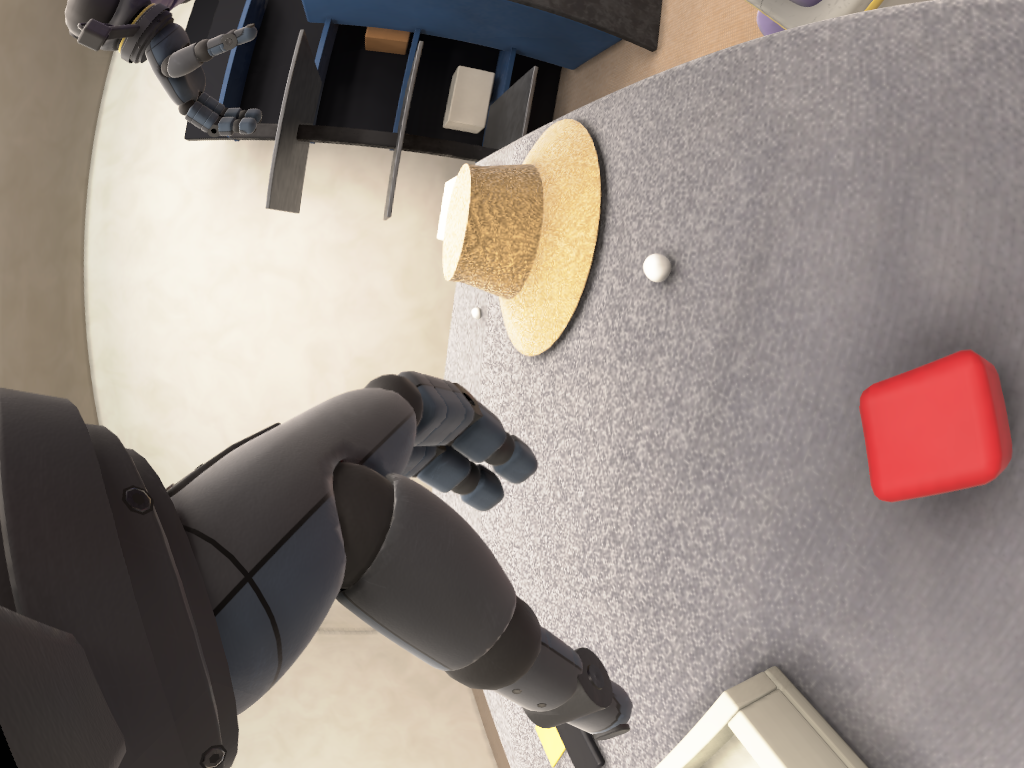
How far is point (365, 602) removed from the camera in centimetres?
6.5

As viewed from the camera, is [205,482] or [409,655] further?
[409,655]

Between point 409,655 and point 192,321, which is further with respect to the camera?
point 409,655

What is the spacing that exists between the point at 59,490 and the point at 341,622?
16.332ft

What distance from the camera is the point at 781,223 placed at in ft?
0.707

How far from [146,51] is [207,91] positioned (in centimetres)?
257.0

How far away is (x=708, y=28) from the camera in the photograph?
3.741 feet

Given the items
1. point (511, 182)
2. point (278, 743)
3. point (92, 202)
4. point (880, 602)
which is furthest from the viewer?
point (278, 743)

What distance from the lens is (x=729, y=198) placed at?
0.255 m

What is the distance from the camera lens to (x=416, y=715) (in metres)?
3.215

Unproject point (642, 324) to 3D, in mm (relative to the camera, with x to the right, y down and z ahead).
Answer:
(108, -49, 353)

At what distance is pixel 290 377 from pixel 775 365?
332.8 cm

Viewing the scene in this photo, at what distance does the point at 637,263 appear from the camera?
1.183 feet

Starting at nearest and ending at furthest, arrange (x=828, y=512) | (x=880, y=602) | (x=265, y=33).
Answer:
1. (x=880, y=602)
2. (x=828, y=512)
3. (x=265, y=33)

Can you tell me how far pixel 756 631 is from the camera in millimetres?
210

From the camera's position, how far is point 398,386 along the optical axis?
11.5 centimetres

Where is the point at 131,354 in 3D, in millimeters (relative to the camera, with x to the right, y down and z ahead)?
(-2943, -228, 2517)

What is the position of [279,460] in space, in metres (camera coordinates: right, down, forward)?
(-0.036, 0.012, 0.061)

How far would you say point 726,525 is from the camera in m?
0.250

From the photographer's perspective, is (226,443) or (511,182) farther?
(226,443)

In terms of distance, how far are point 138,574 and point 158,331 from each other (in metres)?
3.656

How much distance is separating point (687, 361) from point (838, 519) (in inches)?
6.15

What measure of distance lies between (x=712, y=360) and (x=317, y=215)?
306.1 cm
